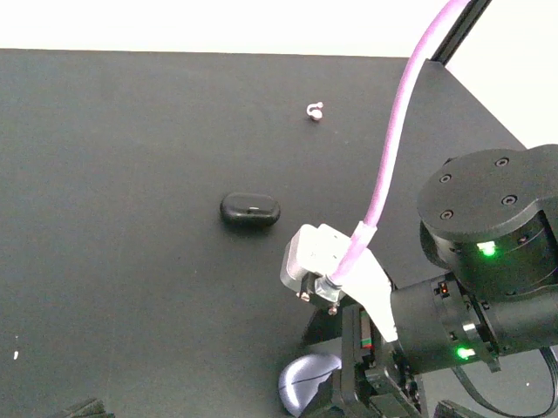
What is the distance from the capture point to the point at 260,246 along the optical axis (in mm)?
405

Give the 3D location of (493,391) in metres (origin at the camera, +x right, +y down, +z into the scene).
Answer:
(0.216, 0.184, 0.383)

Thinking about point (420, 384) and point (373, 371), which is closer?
point (373, 371)

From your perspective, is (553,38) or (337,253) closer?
(337,253)

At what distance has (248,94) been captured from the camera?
1.852 feet

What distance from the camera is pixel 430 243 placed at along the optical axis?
203 millimetres

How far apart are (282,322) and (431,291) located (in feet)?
0.56

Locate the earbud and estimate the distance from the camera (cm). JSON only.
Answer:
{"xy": [315, 111], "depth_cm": 56.8}

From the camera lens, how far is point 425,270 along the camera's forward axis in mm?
455

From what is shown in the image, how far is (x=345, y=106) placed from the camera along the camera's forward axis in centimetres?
62.3

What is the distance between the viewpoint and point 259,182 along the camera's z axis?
46.1 centimetres

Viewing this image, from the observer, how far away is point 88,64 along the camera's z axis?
50.2 centimetres

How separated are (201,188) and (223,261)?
0.314ft

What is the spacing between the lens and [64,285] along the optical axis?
0.32m

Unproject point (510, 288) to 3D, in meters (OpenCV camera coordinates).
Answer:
(0.116, 0.040, 0.191)

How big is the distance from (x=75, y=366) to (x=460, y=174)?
0.984 ft

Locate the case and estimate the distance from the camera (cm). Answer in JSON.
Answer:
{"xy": [305, 383], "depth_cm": 30.7}

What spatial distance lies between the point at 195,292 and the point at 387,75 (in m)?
0.59

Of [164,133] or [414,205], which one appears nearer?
[164,133]
